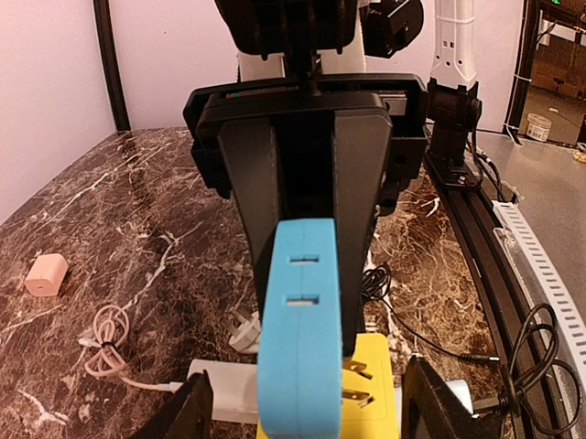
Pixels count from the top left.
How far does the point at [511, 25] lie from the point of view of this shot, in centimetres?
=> Close to 47.9 cm.
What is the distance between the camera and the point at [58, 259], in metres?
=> The depth is 0.289 m.
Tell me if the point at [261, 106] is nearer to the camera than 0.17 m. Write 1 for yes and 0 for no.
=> 1
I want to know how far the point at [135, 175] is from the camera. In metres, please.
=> 0.497 m or so.
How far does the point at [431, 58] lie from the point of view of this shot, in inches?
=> Roughly 22.6 in from the viewpoint.
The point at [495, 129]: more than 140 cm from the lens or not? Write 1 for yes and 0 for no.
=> 0
